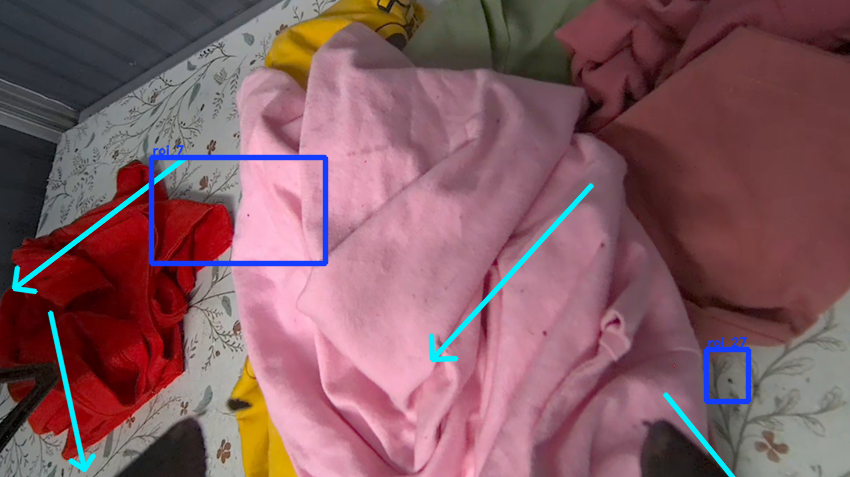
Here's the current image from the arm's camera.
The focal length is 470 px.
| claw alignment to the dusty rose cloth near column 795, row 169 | Right 15.4 centimetres / up 0.4 centimetres. |
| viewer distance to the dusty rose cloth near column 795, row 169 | 19.2 centimetres. |
